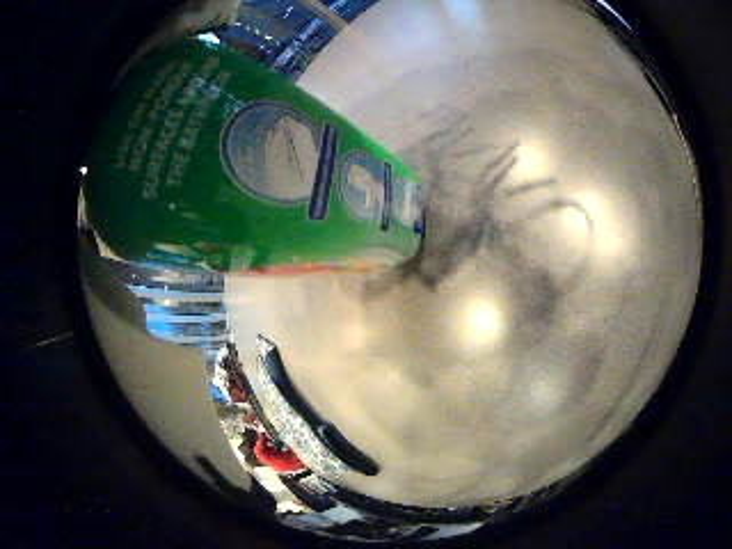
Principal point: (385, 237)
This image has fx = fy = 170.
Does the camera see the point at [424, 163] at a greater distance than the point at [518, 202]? Yes.
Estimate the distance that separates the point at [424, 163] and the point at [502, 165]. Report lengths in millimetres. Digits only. 51
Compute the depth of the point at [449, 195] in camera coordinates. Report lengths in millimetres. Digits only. 102
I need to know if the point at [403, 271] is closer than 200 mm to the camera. Yes.
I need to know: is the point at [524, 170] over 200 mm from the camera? No.
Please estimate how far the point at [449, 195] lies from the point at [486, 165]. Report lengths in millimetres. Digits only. 29
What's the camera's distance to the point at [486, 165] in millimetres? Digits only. 91
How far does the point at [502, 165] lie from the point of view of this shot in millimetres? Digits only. 86
